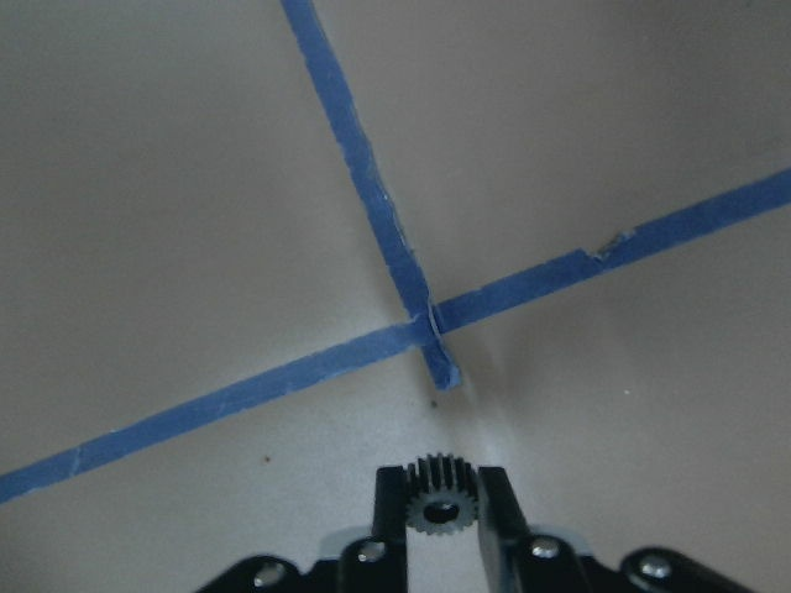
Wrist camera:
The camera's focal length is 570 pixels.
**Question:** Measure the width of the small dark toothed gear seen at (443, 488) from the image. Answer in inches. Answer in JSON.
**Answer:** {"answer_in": 0.7}

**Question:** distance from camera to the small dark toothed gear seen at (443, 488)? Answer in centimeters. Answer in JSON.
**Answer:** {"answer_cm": 15.0}

